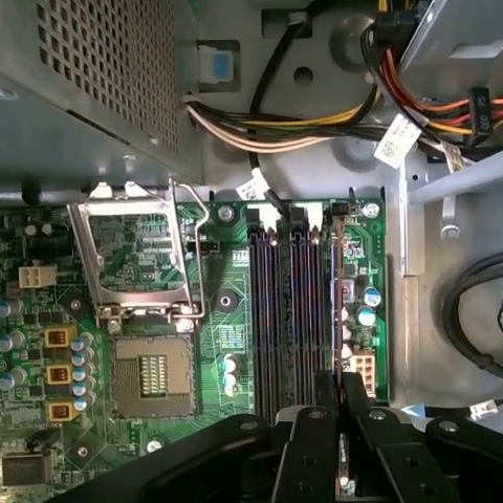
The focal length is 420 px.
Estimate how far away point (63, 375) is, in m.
0.199
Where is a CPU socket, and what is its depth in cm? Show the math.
Pixel: (147, 371)
Edge pixels: (112, 379), (194, 375)
Span in pixels = sqrt((194 - 112)**2 + (379 - 375)**2) = 82 px
Real span ~ 4.1 cm
Depth = focal length * real span / span in pixels = 420 * 4.1 / 82 = 21.0 cm
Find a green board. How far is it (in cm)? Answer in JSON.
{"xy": [37, 347], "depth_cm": 20.6}
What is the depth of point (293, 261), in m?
0.201
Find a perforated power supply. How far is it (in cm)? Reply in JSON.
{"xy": [80, 73], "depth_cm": 9.5}
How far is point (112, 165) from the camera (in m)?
0.149
